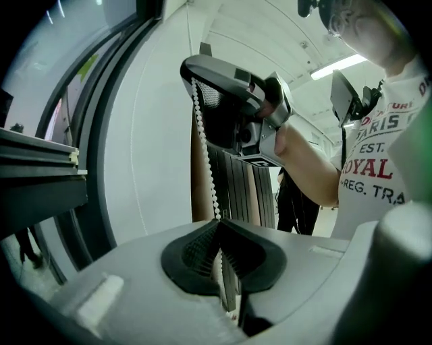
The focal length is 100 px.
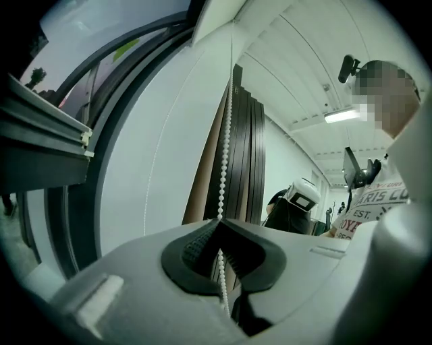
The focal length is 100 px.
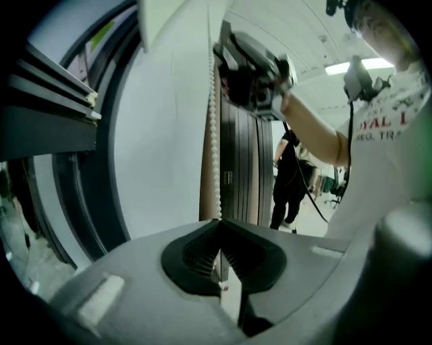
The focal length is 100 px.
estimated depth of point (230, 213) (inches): 16.4
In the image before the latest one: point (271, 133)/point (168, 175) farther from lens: point (271, 133)
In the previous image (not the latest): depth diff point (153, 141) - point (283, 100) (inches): -50.0
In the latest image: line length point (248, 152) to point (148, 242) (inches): 21.5
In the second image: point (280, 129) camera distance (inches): 85.9
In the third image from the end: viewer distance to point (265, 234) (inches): 2.8
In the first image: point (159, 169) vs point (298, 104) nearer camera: point (159, 169)
